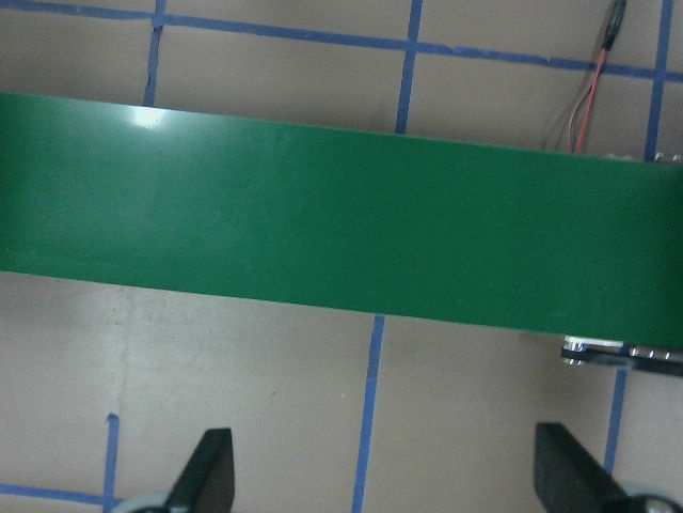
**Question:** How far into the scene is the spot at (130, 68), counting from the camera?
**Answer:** I'd estimate 47.1 centimetres.

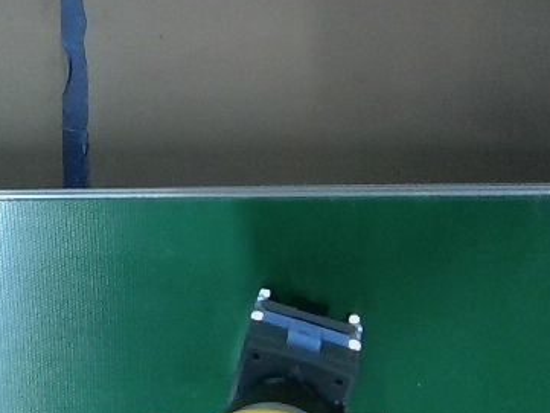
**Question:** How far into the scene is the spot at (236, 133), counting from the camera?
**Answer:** I'd estimate 27.2 centimetres.

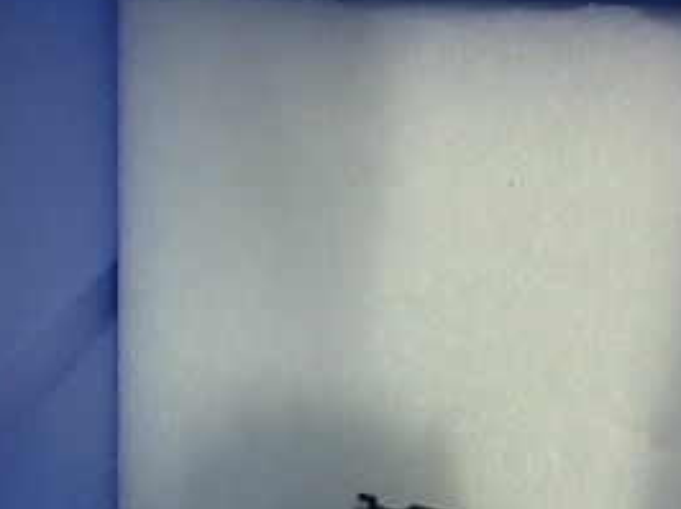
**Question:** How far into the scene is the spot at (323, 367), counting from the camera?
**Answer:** I'd estimate 22.3 centimetres.

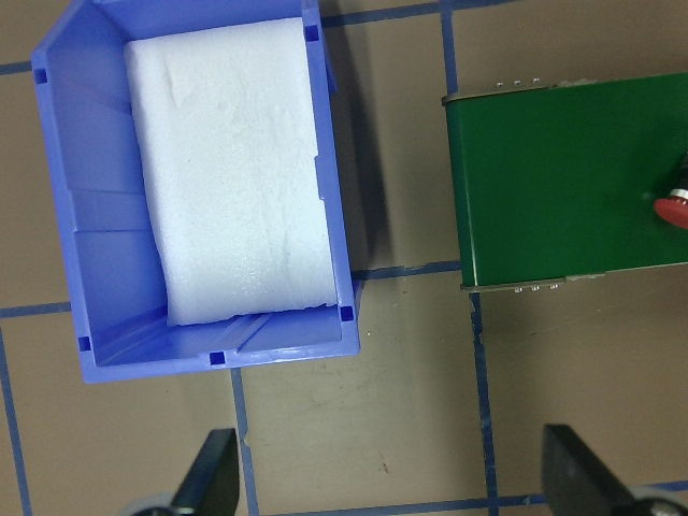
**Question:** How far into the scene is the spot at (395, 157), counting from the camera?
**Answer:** I'd estimate 46.6 centimetres.

